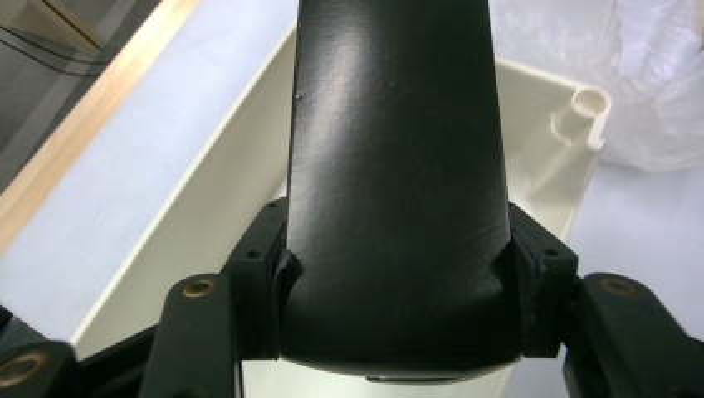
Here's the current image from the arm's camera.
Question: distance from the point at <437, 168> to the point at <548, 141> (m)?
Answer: 0.163

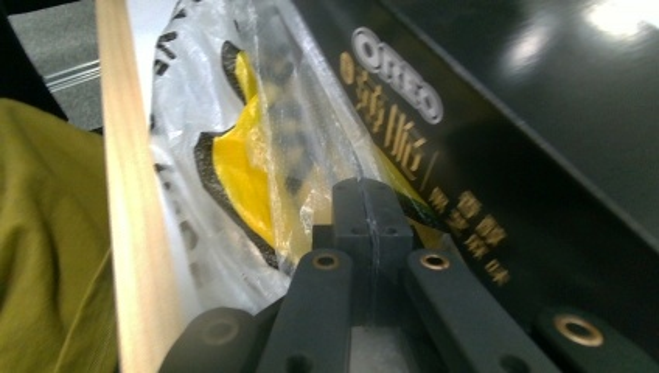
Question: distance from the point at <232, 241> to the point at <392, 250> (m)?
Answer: 0.055

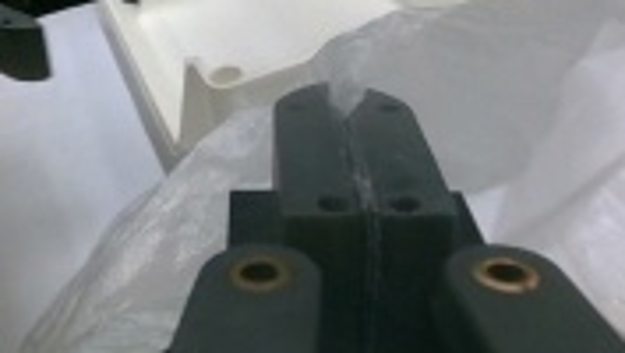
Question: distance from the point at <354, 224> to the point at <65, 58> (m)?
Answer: 0.513

